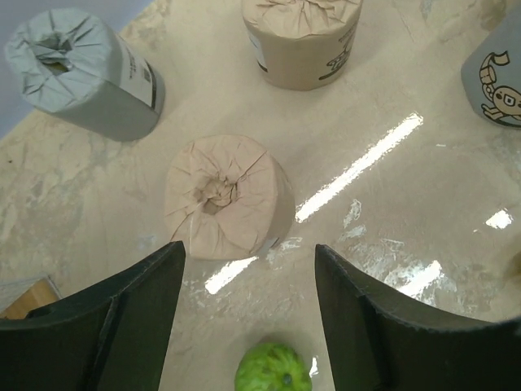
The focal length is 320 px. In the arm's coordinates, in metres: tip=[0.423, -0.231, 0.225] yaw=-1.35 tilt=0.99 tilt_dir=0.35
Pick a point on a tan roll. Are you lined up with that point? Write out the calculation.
Tan roll: at (229, 200)
Spot straight below the gripper: (291, 246)
Error right in the image ≈ -0.039 m
Error up in the image ≈ 0.037 m
Image right, in the arm's axes = (cos(yaw), sin(yaw)) = (cos(-1.35), sin(-1.35)) = (0.219, -0.976)
Image up, in the arm's axes = (-sin(yaw), cos(yaw)) = (0.976, 0.219)
Move = error right × image right + error up × image up = -0.039 × (0.219, -0.976) + 0.037 × (0.976, 0.219) = (0.028, 0.046) m
New position = tip + move = (0.423, -0.231) + (0.028, 0.046) = (0.451, -0.185) m
Length of the move = √(0.028² + 0.046²) = 0.054 m
Lined up (within 0.02 m)? 0.054 ≥ 0.02, so no
